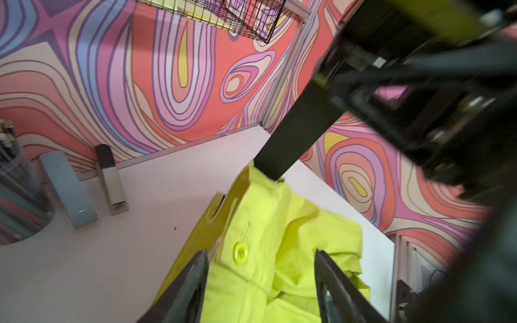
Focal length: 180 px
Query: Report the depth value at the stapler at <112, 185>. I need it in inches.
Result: Estimated at 15.0 inches.
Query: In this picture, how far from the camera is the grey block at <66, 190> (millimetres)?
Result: It's roughly 326 millimetres from the lens.
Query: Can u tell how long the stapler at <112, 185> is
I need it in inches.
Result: Estimated 6.1 inches.
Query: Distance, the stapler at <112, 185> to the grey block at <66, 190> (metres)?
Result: That's roughly 0.067 metres.
